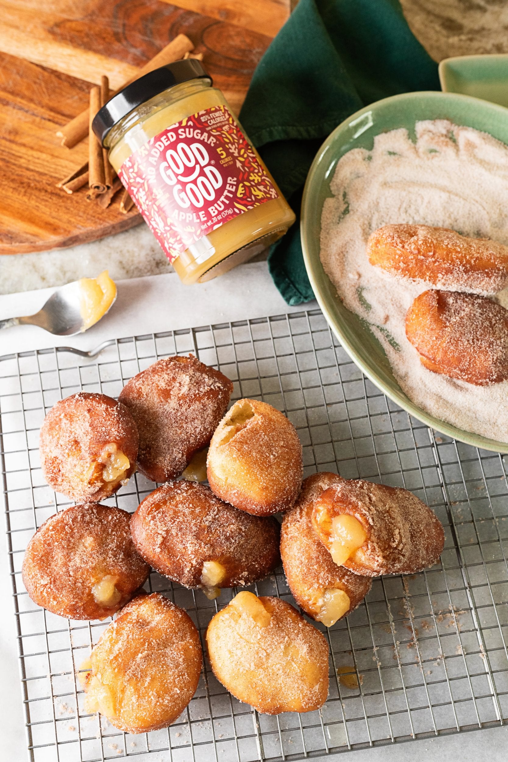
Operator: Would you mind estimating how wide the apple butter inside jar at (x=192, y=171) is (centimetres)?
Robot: 7.5 centimetres
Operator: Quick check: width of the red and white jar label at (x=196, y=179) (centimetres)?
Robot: 7.4 centimetres
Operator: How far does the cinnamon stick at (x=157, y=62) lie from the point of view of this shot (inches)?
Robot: 23.3 inches
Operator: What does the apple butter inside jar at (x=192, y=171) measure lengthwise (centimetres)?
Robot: 12.2 centimetres
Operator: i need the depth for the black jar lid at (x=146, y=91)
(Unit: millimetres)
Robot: 513 millimetres
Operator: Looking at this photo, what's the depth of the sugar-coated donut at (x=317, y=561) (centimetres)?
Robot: 48.5 centimetres
